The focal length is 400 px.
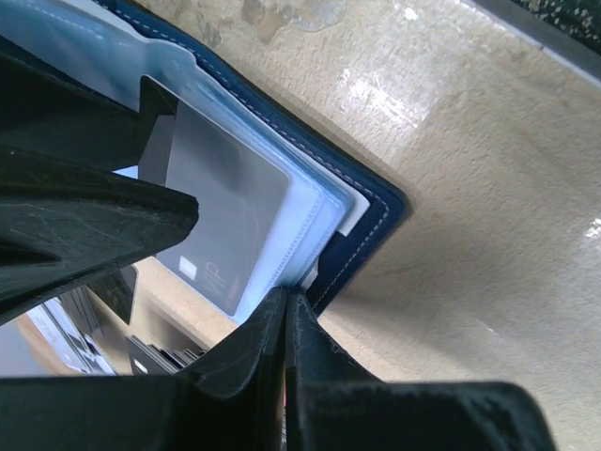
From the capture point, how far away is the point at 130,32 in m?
0.116

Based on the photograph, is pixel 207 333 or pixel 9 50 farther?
pixel 207 333

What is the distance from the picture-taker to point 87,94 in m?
0.123

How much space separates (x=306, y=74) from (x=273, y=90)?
0.012 meters

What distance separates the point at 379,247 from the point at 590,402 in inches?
2.78

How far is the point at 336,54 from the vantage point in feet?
0.311

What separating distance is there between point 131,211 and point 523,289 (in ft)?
0.324

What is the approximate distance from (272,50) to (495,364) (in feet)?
0.358

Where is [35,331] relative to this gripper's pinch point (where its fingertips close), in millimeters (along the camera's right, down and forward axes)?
(-296, 94, 311)

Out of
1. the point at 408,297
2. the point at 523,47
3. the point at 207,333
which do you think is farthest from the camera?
the point at 207,333

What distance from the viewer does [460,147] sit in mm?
90

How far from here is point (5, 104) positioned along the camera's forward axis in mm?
113

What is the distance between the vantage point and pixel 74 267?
0.339 ft

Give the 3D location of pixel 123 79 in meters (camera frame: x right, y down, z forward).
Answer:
(-0.054, -0.045, 0.125)

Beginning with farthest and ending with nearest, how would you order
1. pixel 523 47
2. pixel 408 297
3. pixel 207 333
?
pixel 207 333 > pixel 408 297 > pixel 523 47

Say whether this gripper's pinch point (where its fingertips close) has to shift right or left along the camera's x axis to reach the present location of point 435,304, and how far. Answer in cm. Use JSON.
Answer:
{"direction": "right", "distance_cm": 4.5}

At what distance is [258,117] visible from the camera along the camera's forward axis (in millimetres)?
111

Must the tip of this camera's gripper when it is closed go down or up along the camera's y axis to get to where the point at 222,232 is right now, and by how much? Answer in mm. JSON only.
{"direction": "up", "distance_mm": 23}

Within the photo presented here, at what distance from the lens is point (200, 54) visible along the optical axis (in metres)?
0.112

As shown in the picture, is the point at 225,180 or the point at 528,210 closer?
the point at 528,210

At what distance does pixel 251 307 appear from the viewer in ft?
0.514

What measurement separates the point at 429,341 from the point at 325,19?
0.324 feet

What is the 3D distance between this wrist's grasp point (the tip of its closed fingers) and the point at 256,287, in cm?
1.2

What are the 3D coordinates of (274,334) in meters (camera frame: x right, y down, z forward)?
(-0.006, 0.026, 0.097)

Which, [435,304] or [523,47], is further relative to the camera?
[435,304]

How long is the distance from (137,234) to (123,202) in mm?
12

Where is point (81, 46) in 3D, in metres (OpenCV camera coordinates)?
(-0.067, -0.055, 0.124)
